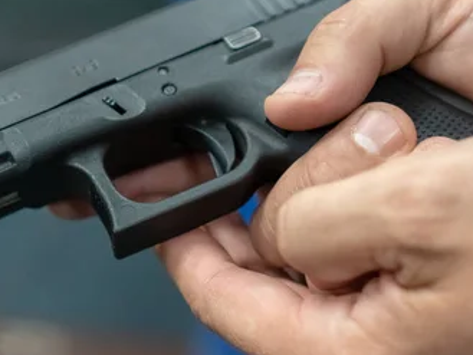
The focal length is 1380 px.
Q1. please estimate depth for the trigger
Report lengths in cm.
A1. 40.7 centimetres.

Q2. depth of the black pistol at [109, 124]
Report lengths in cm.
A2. 39.5 centimetres.

